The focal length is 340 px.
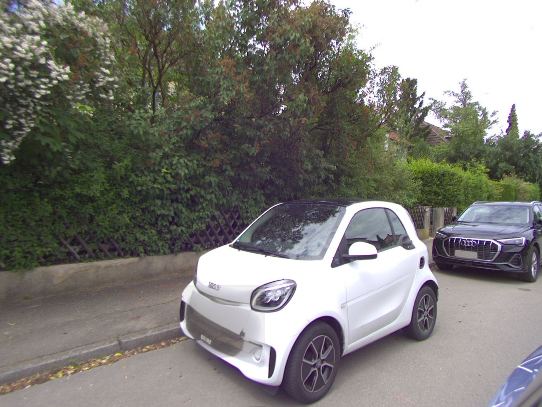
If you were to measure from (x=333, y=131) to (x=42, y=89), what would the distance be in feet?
18.6

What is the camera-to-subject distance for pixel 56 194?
460 cm

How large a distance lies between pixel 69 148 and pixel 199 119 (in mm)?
2062

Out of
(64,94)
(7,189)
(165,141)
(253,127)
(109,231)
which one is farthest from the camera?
(253,127)

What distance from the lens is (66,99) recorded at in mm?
3925

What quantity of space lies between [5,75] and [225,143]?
12.9 feet

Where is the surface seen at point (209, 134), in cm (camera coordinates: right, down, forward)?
(-102, -109, 549)

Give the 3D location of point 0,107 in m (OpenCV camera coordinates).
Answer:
(-2.92, -1.00, 3.51)

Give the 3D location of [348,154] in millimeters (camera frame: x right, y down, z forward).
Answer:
(1944, -1183, 8547)

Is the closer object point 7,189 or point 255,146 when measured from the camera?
point 7,189

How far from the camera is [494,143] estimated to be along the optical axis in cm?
2679

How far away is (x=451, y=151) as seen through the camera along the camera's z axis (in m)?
28.0

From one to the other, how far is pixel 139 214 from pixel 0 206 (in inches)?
69.2

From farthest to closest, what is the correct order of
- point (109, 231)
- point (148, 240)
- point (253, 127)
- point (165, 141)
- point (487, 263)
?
point (487, 263) → point (253, 127) → point (165, 141) → point (148, 240) → point (109, 231)

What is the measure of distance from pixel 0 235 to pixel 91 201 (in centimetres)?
114

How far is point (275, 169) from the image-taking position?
726 cm

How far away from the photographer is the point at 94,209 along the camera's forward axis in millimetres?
4850

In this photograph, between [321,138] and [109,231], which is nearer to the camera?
[109,231]

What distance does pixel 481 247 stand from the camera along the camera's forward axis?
273 inches

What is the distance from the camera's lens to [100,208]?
492 centimetres

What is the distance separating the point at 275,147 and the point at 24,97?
195 inches

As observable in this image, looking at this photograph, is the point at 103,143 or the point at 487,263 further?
the point at 487,263

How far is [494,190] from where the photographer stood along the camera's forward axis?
17.1 meters
